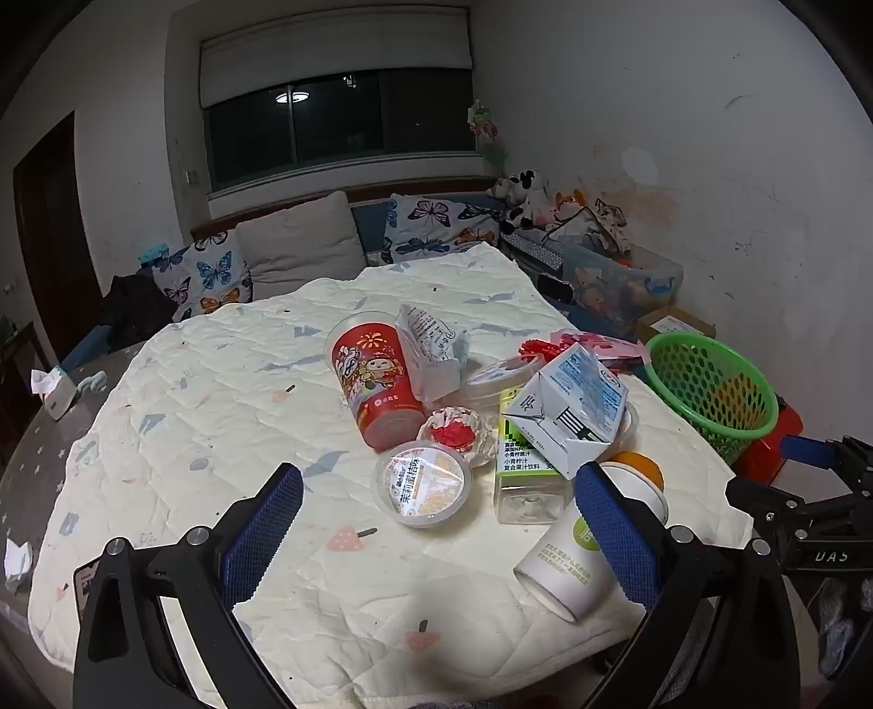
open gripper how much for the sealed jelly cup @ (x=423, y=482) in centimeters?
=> approximately 6.7 cm
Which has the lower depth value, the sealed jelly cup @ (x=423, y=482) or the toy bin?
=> the sealed jelly cup
